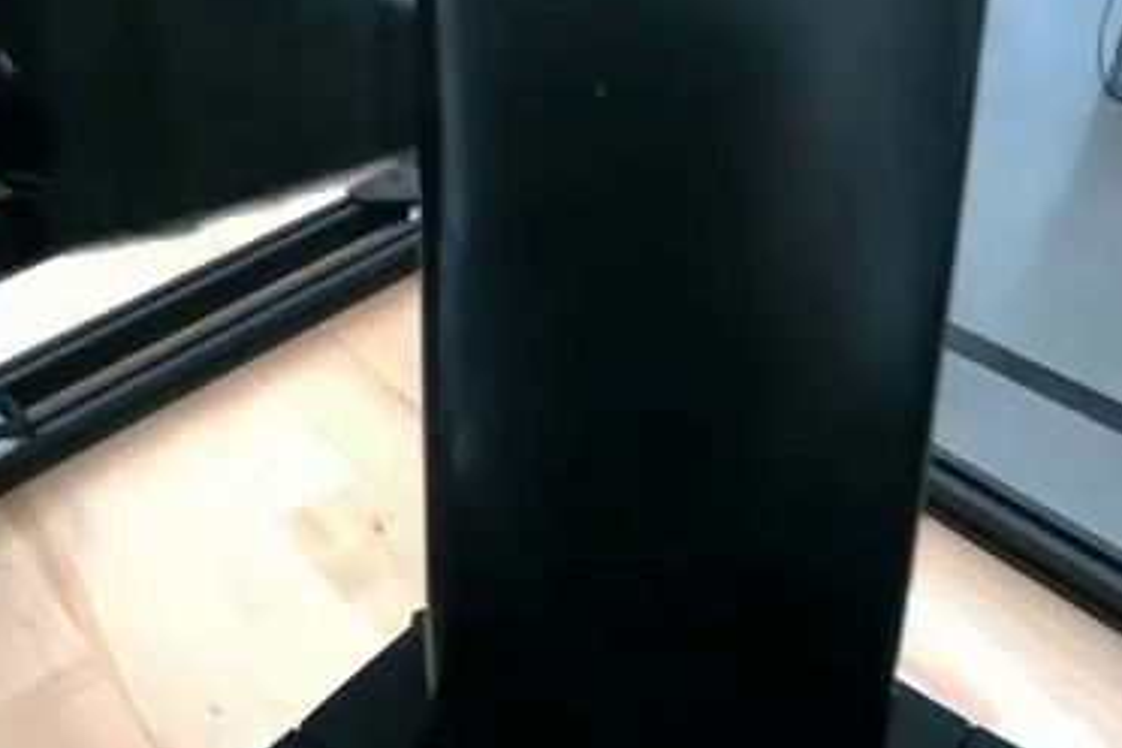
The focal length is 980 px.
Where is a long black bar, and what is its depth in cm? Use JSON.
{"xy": [692, 140], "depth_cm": 6.1}
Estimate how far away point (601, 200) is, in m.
0.062
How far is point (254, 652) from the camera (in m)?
0.396
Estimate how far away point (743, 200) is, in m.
0.062
